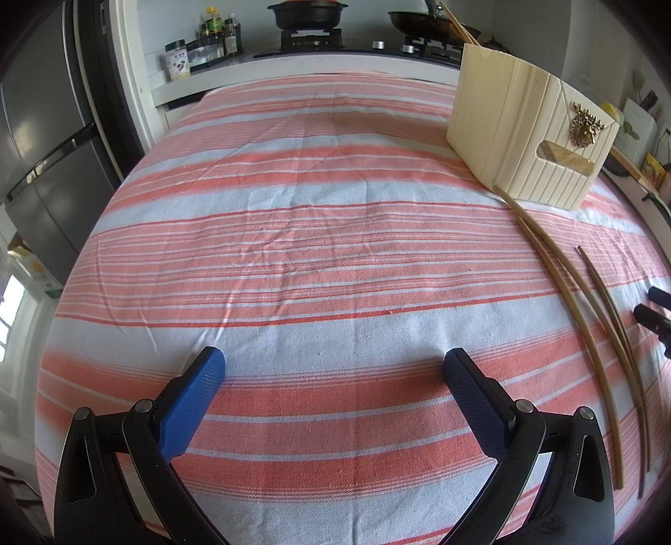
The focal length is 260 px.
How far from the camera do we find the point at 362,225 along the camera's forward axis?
0.15 m

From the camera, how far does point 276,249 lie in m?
0.14

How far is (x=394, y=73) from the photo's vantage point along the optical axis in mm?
440

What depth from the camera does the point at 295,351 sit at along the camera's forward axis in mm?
109

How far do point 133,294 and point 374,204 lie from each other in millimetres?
164

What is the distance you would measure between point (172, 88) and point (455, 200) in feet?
2.11

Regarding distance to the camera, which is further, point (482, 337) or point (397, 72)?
point (397, 72)

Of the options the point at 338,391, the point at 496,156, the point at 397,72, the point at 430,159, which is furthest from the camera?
the point at 397,72

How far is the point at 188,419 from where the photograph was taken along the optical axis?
0.07 m

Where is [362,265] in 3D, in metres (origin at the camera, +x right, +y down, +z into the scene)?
(0.015, -0.006, 0.136)

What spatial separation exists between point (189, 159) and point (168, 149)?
6.5 cm

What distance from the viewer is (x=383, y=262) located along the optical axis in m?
0.14

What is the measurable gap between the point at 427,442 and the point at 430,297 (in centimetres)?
7.1

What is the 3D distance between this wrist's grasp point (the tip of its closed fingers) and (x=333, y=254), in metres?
0.05

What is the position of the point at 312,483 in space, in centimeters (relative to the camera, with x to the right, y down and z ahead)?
(-0.8, 7.8, 7.5)

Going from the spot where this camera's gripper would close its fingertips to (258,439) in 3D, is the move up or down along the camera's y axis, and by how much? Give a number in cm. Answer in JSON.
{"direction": "down", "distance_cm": 2.9}

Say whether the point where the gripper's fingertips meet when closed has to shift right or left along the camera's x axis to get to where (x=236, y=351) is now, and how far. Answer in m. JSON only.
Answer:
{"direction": "left", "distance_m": 0.043}

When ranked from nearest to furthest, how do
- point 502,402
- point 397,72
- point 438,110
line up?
1. point 502,402
2. point 438,110
3. point 397,72

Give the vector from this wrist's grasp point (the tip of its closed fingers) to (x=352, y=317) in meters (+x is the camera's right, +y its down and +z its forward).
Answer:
(0.009, -0.016, -0.012)

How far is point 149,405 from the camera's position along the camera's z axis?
0.06m

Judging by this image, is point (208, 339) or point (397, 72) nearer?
point (208, 339)

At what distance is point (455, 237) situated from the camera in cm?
15.0

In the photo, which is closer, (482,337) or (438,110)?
(482,337)

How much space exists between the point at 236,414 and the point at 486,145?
9.99 inches

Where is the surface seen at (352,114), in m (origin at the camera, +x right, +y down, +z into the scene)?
(0.023, -0.198, 0.268)

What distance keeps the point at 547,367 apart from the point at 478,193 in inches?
5.61

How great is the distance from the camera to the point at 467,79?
168 mm
